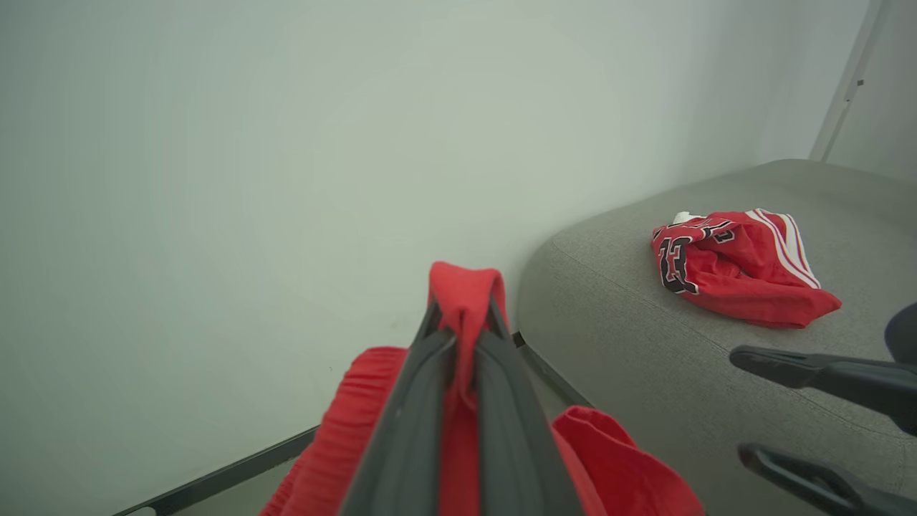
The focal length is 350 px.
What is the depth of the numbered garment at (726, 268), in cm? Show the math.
Real size: about 18.4 cm
Edges: (658, 268), (810, 268)
Size in the image = 810 - 658 = 152 px
Distance = focal length * real size / size in the image = 350 * 18.4 / 152 = 42.4 cm
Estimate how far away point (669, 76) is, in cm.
65.8
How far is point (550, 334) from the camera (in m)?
0.606
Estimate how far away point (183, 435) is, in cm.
49.8
